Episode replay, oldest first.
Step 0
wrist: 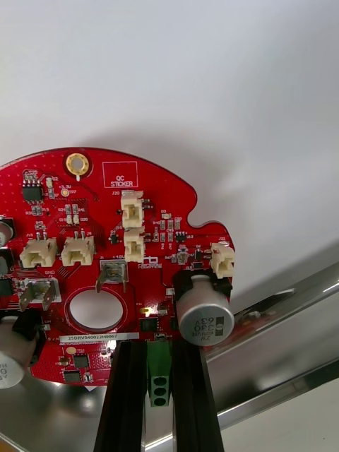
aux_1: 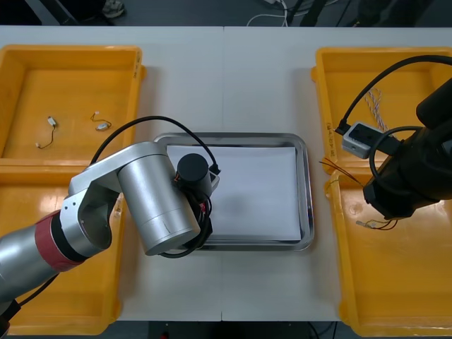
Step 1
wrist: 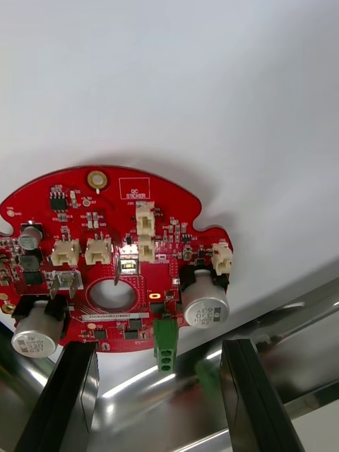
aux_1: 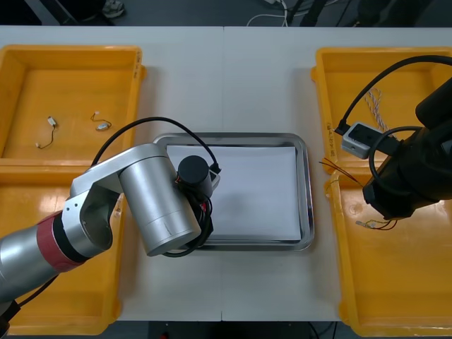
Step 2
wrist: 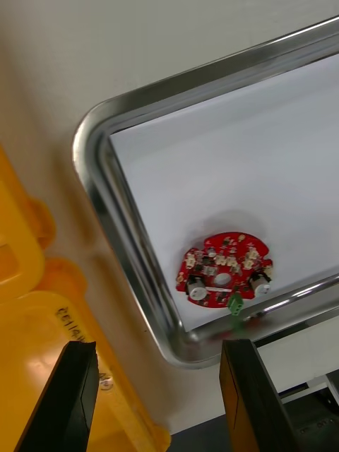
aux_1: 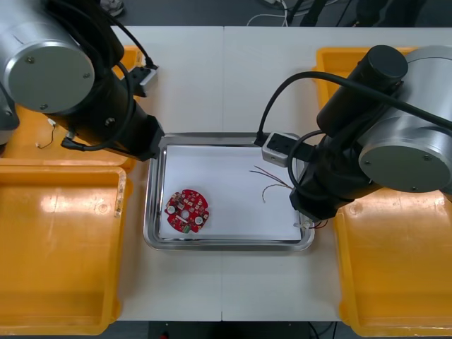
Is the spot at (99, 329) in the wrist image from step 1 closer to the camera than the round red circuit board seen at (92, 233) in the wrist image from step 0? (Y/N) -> N
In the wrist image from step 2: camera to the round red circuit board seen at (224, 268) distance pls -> roughly 0.261 meters
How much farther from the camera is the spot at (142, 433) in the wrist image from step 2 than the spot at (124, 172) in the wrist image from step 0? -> 0.160 meters
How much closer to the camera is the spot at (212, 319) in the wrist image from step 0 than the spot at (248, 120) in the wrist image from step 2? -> 0.146 meters
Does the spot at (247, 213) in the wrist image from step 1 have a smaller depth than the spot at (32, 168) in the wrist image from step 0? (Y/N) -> N
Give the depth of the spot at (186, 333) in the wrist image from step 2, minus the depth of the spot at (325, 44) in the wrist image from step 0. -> 0.200 meters
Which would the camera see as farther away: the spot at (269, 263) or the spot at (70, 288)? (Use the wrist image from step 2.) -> the spot at (269, 263)
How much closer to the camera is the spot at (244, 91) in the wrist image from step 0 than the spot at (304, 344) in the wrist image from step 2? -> 0.235 meters
